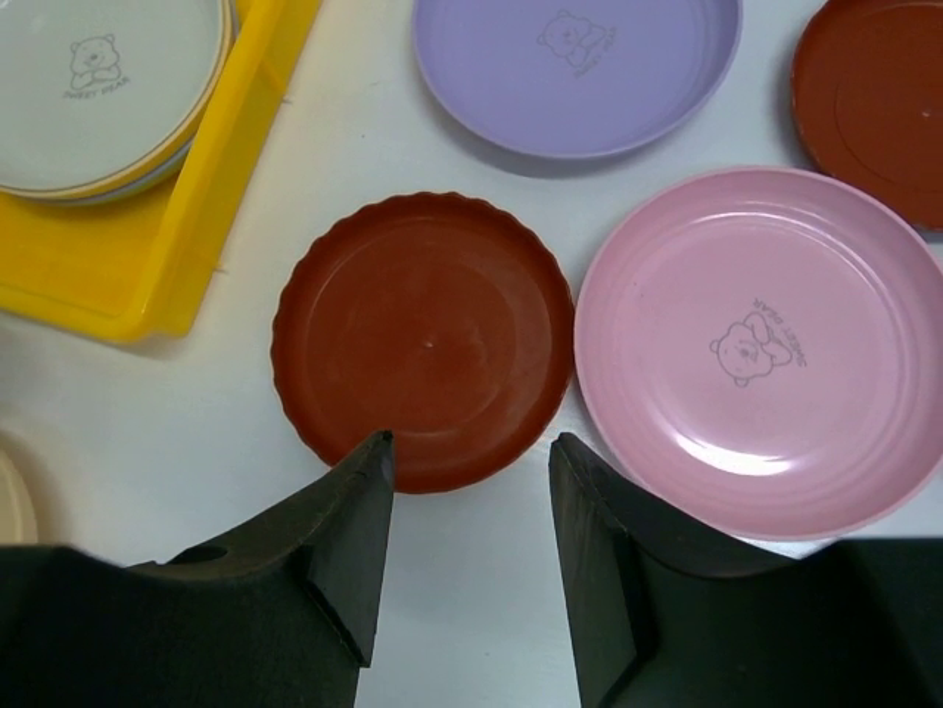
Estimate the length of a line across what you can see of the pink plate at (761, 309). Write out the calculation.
Real size ≈ 19.9 cm
Edge pixels: (759, 168), (759, 537)
Size in the image = 537 − 168 = 369 px
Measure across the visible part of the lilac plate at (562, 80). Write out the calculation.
Real size ≈ 17.7 cm
Edge pixels: (426, 79), (721, 79)
Size in the image = 721 − 426 = 295 px
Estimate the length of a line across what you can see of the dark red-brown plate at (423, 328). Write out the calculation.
Real size ≈ 17.1 cm
Edge pixels: (287, 286), (563, 392)
Size in the image = √((563 − 287)² + (392 − 286)²) = 296 px
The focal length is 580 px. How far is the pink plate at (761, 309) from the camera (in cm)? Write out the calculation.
Distance = focal length × real size / size in the image = 580 × 19.9 / 369 = 31.3 cm
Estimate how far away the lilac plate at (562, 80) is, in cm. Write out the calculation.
Distance = focal length × real size / size in the image = 580 × 17.7 / 295 = 34.8 cm
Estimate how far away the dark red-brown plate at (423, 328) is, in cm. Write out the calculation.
Distance = focal length × real size / size in the image = 580 × 17.1 / 296 = 33.5 cm
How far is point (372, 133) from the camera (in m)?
0.372
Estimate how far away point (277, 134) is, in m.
0.378
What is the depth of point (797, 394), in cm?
31.4
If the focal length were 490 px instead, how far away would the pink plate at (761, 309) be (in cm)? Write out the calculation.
Distance = focal length × real size / size in the image = 490 × 19.9 / 369 = 26.4 cm
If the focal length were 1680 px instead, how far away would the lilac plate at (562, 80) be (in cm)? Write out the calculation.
Distance = focal length × real size / size in the image = 1680 × 17.7 / 295 = 100.8 cm
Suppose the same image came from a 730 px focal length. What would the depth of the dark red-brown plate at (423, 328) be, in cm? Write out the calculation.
Distance = focal length × real size / size in the image = 730 × 17.1 / 296 = 42.2 cm
